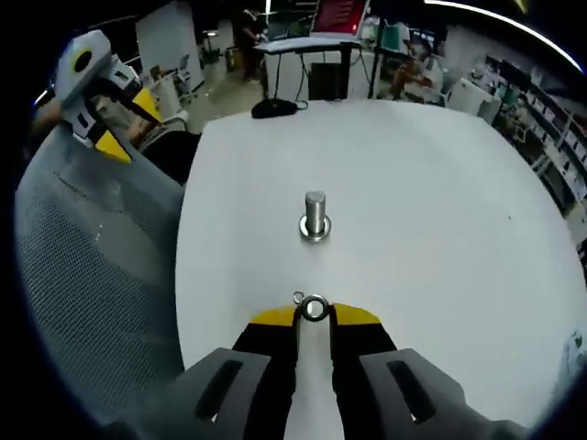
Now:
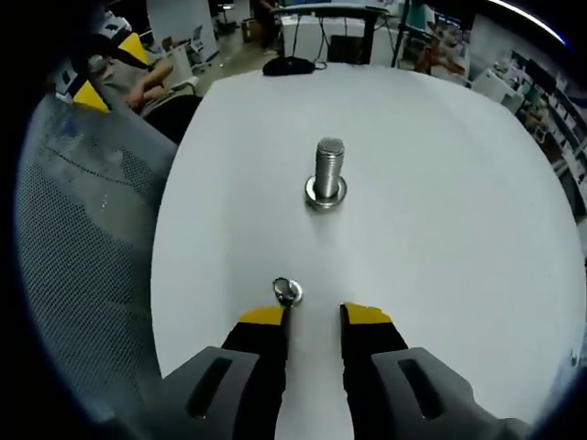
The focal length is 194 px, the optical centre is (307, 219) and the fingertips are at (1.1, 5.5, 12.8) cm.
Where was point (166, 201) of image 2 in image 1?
[181, 237]
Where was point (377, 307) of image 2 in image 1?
[367, 309]
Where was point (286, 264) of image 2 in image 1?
[288, 285]
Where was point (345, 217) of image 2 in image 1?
[332, 247]
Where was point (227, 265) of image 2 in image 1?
[239, 288]
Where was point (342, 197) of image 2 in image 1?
[328, 231]
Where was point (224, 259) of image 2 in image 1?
[237, 284]
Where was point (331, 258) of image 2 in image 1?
[323, 278]
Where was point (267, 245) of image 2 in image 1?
[272, 271]
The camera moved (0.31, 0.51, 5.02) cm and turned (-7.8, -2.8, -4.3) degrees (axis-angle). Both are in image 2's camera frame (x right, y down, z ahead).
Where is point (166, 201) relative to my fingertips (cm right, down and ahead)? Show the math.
In image 1: (181, 237)
Lens distortion: too large to triangulate
Depth ≈ 18.8 cm
Right of the camera ≈ -17.0 cm
Down from the camera ≈ -2.2 cm
Offset = (right, down, depth) − fingertips = (-17.0, -2.2, 18.8) − (1.1, 5.5, 12.8) = (-18.1, -7.7, 6.0) cm
Would the fingertips close on that exact spot? no
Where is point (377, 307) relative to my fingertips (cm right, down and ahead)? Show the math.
In image 1: (367, 309)
Lens distortion: too large to triangulate
Depth ≈ 13.8 cm
Right of the camera ≈ 5.6 cm
Down from the camera ≈ 7.1 cm
Offset = (right, down, depth) − fingertips = (5.6, 7.1, 13.8) − (1.1, 5.5, 12.8) = (4.5, 1.6, 1.0) cm
Would the fingertips close on that exact spot? maybe
